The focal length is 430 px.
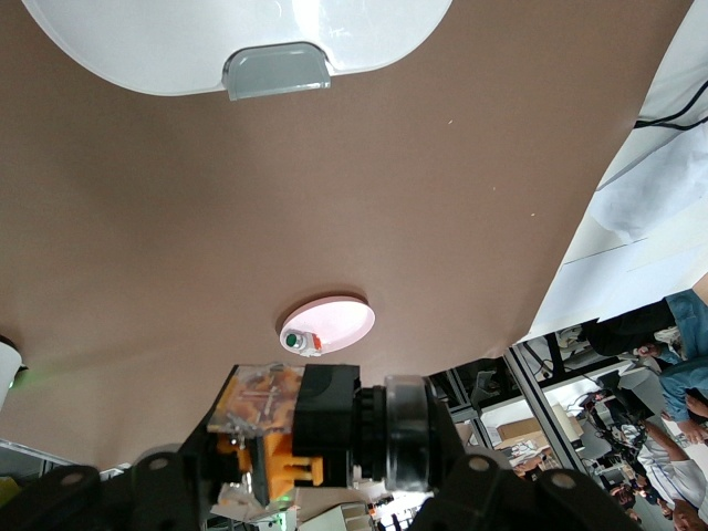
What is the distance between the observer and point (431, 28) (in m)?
0.269

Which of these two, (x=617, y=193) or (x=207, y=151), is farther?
(x=617, y=193)

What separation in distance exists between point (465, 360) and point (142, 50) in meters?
1.105

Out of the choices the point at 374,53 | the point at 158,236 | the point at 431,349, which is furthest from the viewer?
the point at 431,349

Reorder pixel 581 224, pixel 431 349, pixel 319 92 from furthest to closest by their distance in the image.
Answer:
pixel 431 349 → pixel 581 224 → pixel 319 92

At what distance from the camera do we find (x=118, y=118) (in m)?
0.409

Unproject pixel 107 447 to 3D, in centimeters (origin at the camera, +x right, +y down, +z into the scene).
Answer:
(-57.5, 40.8, 97.8)

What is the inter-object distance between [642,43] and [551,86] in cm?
11.5

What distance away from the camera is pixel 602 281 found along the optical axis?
3.444 ft

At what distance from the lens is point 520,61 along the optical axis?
1.595 feet

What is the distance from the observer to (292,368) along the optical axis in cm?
14.5

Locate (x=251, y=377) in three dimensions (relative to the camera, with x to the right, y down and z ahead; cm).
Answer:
(-3.5, 3.6, 14.1)

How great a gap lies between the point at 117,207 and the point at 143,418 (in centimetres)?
60.9

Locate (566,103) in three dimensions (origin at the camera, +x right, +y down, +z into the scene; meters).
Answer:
(0.274, -0.218, 0.556)

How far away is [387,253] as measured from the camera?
703mm

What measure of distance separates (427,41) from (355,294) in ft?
1.453

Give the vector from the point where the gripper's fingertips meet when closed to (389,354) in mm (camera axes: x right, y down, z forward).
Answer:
(87, 137, 852)

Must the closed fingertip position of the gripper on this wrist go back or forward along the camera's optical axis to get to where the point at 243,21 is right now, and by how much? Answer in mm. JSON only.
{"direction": "forward", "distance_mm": 68}

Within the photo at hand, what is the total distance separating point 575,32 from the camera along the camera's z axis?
47.7 centimetres

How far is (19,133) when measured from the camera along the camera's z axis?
393mm

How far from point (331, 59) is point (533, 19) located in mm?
308

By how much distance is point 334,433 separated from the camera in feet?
0.391

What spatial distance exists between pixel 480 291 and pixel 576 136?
1.231ft

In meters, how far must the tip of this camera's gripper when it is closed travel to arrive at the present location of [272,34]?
0.214

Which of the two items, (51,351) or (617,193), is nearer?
(51,351)

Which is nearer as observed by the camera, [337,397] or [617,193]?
[337,397]

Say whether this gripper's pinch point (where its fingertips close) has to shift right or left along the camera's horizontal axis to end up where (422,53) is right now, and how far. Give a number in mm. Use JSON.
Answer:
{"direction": "right", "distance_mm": 78}
